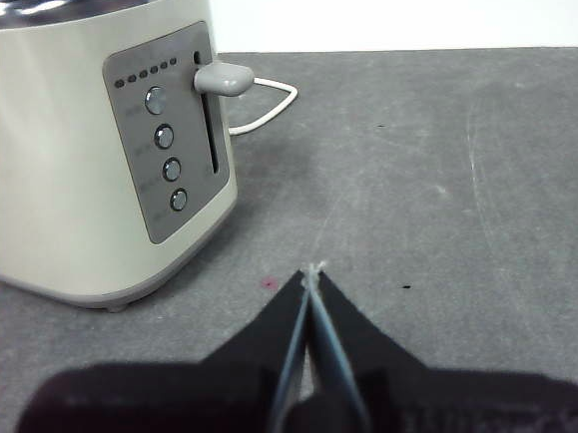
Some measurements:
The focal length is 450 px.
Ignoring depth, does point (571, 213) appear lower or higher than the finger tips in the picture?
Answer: higher
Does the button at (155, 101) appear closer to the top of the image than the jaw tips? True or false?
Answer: true
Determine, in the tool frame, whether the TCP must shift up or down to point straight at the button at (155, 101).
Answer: up
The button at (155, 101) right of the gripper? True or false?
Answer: false
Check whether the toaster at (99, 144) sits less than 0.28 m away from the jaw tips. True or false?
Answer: true
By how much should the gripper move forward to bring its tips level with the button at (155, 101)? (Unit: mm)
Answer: approximately 122 mm
